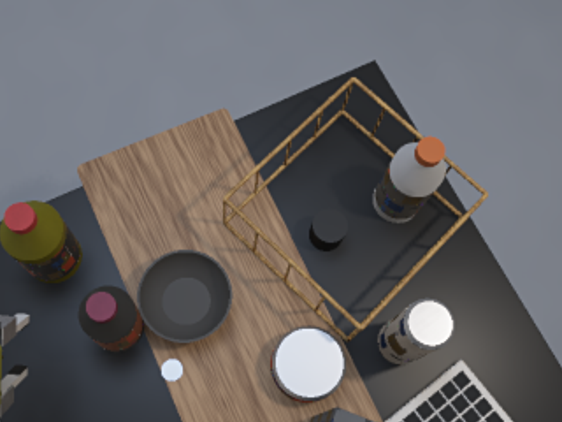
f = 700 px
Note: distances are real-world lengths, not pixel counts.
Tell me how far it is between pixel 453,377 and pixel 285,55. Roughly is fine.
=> roughly 1105 mm
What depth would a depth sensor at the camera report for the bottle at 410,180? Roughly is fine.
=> roughly 774 mm
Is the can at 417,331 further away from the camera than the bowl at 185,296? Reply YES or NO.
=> NO
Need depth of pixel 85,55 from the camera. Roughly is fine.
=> roughly 1692 mm
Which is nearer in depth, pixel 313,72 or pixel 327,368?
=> pixel 327,368
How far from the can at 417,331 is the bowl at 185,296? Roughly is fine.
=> roughly 281 mm
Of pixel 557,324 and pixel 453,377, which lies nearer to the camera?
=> pixel 453,377
